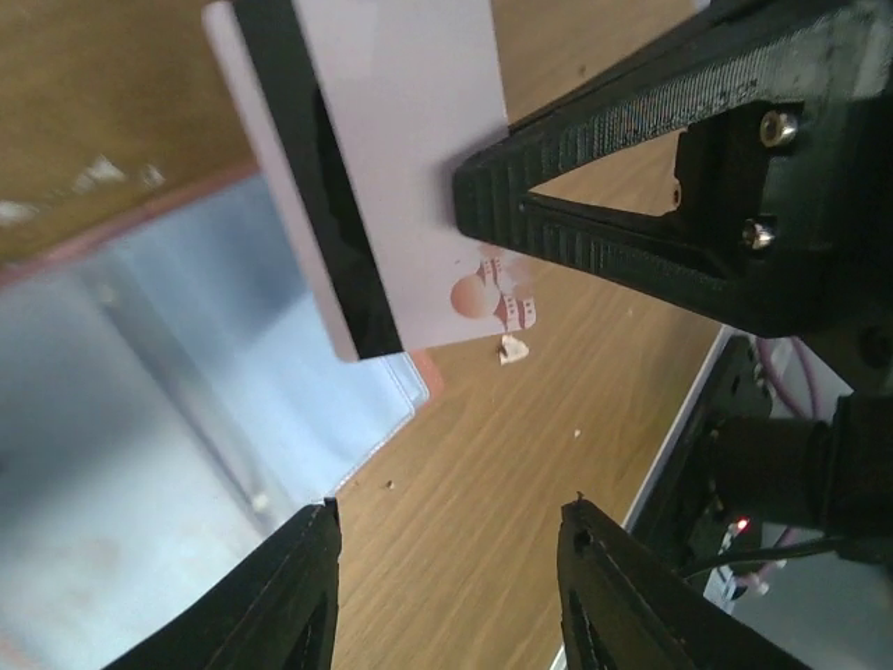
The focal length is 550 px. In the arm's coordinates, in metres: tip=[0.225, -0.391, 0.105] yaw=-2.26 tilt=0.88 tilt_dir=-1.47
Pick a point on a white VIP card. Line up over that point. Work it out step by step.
White VIP card: pixel (364, 98)
Going straight down, the gripper lands at: (250, 488)
Error right in the image: about -0.009 m, after correcting for the viewing angle (in raw pixels, the point is right of the landing spot)
Error up in the image: about 0.086 m
Image right, in the arm's axes = (cos(yaw), sin(yaw)) = (cos(-2.26), sin(-2.26)) = (-0.636, -0.772)
Image up, in the arm's axes = (-sin(yaw), cos(yaw)) = (0.772, -0.636)
Move = error right * image right + error up * image up = -0.009 * (-0.636, -0.772) + 0.086 * (0.772, -0.636) = (0.072, -0.048) m
Target = tip + move = (0.225, -0.391) + (0.072, -0.048) = (0.297, -0.439) m
Distance to move = sqrt(0.072^2 + (-0.048)^2) = 0.087 m
Already lined up (within 0.02 m)? 0.087 >= 0.02, so no
